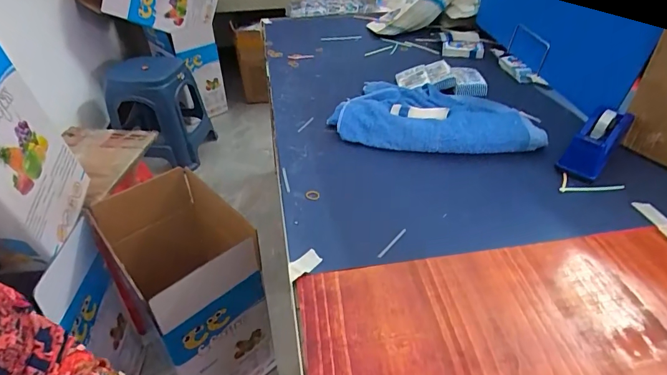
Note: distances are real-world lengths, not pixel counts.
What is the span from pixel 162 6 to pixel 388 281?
2.002m

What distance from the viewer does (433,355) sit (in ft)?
1.355

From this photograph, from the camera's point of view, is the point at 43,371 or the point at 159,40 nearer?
the point at 43,371

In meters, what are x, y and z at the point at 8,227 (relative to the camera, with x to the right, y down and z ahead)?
(-0.509, 0.062, 0.630)

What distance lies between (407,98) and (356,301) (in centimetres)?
46.6

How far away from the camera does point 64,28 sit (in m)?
1.842

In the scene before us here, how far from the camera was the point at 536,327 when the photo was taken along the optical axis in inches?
17.32

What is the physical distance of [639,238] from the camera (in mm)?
539

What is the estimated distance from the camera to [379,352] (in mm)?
419

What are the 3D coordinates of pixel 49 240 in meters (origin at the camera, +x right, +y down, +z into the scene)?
(-0.495, 0.093, 0.701)

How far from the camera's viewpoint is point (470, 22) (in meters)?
1.109

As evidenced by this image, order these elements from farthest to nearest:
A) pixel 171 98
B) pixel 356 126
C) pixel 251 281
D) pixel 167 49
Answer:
pixel 167 49, pixel 171 98, pixel 251 281, pixel 356 126

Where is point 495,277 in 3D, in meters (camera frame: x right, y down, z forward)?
(0.199, 0.111, 0.494)

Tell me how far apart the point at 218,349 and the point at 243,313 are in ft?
0.283

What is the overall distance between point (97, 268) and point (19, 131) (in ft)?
1.222

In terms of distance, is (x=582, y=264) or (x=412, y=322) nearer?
(x=412, y=322)

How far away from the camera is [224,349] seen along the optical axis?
2.722 ft

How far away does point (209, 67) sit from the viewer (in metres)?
2.102

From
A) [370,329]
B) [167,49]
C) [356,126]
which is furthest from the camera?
[167,49]

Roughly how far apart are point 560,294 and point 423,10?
82.5 centimetres

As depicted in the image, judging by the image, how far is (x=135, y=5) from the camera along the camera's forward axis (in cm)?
194.8

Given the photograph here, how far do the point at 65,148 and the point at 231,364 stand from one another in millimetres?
563
